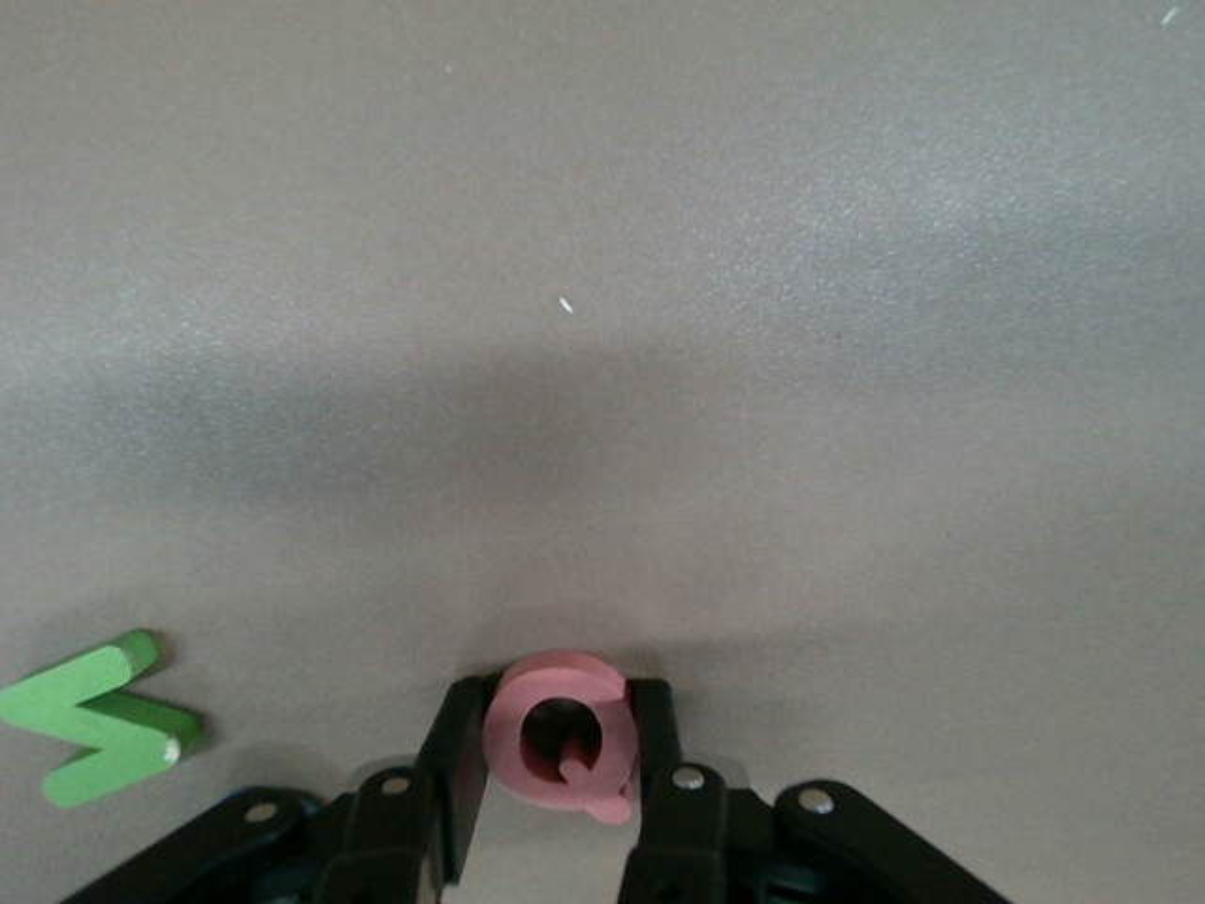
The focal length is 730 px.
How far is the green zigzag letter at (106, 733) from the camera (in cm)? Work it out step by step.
Real span ≈ 2.9 cm
Edge pixels: (70, 660), (130, 782)
Span in pixels = √((130 - 70)² + (782 - 660)²) = 136 px
Depth = focal length × real span / span in pixels = 730 × 2.9 / 136 = 15.6 cm
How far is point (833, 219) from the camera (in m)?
0.14
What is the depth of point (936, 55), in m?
0.13
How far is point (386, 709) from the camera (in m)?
0.16
